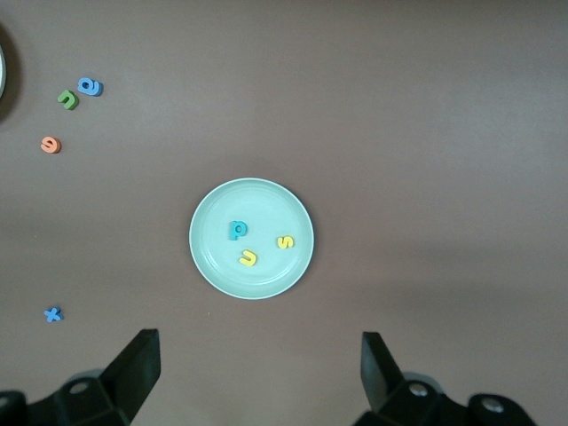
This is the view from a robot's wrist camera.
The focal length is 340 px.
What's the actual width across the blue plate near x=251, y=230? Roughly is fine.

Looks like 198 mm.

